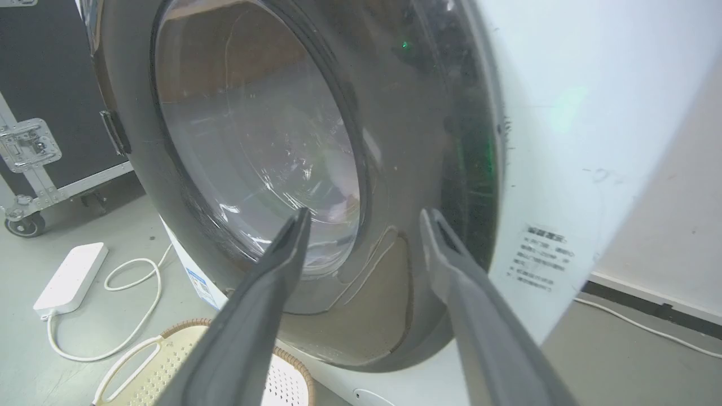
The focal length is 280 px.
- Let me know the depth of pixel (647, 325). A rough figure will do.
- 62cm
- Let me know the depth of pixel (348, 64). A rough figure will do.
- 14cm
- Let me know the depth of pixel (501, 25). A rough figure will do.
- 13cm
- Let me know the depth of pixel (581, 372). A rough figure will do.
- 55cm
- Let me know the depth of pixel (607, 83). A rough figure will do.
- 12cm
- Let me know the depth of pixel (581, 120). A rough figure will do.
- 13cm
